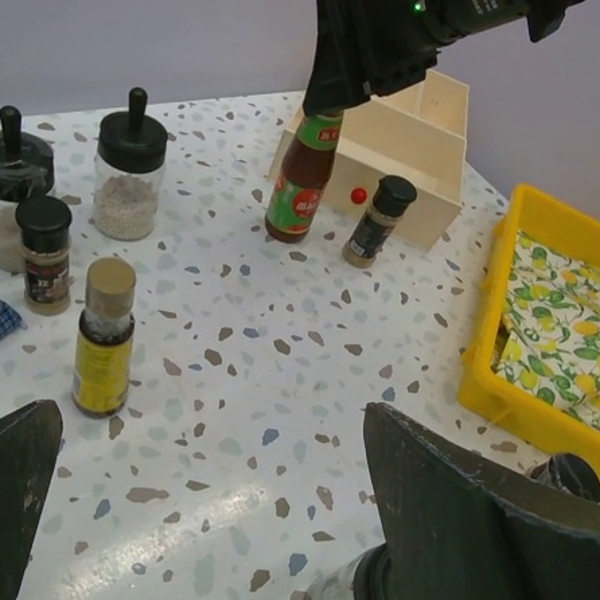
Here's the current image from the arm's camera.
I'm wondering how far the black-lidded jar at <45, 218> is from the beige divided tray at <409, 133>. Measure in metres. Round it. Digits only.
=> 0.54
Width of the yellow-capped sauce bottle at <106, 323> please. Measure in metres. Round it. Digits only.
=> 0.03
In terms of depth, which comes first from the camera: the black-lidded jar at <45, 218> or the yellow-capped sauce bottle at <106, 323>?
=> yellow-capped sauce bottle
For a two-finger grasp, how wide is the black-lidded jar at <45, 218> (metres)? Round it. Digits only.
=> 0.03
